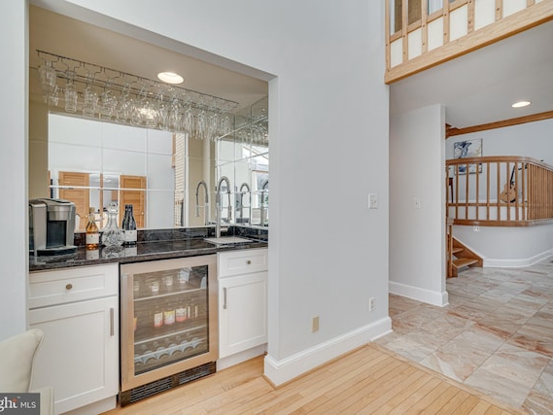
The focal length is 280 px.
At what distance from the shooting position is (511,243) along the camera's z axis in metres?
5.02

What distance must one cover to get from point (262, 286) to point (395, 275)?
86.8 inches

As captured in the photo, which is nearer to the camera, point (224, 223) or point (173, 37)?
point (173, 37)

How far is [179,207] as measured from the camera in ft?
8.70

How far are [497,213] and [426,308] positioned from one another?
337 centimetres

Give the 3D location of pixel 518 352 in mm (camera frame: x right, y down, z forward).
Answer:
(1919, 1147, 2155)

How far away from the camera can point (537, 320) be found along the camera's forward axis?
2.75 metres

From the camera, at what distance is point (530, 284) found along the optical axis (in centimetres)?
402

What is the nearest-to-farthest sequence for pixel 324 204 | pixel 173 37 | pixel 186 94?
1. pixel 173 37
2. pixel 324 204
3. pixel 186 94

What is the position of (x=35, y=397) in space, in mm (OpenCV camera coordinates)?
(-705, 556, 837)

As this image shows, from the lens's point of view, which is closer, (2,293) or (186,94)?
(2,293)

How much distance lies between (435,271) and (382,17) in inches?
107

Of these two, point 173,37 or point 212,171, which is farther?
point 212,171

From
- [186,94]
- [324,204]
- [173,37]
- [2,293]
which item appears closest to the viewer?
[2,293]

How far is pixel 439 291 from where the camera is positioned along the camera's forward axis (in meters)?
3.15

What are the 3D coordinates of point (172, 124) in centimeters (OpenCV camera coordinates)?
(-91, -73, 248)

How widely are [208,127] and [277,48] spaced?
38.2 inches

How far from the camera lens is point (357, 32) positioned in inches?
90.8

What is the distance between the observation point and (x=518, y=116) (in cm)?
353

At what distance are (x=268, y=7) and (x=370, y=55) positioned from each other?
104cm

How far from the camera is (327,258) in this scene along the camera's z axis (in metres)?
2.11

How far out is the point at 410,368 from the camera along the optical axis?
199 centimetres

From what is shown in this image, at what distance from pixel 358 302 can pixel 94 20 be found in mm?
2487
